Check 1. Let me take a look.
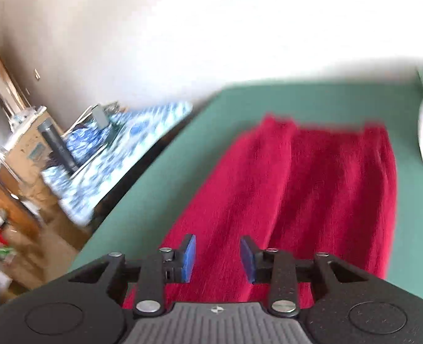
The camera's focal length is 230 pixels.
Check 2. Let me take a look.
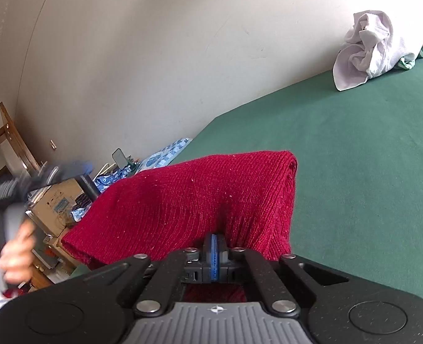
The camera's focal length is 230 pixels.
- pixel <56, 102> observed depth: 118.6 centimetres
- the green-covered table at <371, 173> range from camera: 20.9 centimetres
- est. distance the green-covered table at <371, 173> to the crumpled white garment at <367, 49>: 29.4 centimetres
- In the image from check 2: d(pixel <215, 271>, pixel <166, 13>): 86.0 centimetres
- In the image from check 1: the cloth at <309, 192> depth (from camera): 26.1 centimetres
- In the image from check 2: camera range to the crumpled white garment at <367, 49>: 32.8 centimetres
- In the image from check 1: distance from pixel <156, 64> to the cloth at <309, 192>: 64.9 centimetres
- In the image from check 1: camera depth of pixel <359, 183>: 23.1 centimetres
